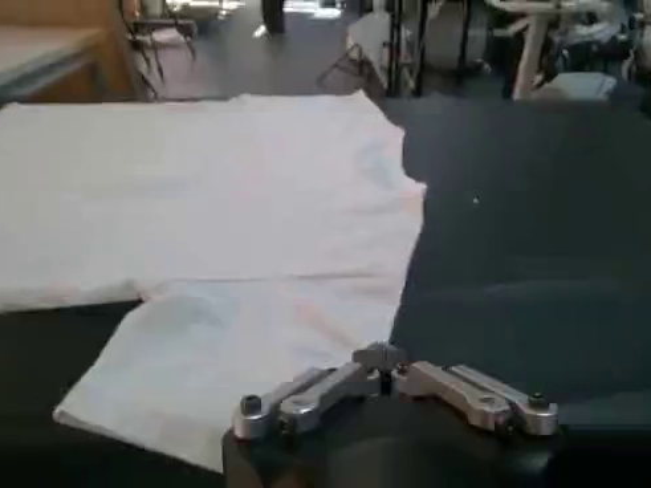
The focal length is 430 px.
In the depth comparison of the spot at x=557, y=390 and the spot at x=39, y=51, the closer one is the spot at x=557, y=390.
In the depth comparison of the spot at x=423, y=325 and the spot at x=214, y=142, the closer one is the spot at x=423, y=325.
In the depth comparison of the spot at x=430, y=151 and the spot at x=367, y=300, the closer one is the spot at x=367, y=300.
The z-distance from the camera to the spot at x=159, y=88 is 345.8 cm.
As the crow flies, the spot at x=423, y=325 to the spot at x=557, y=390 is 10.1 cm.
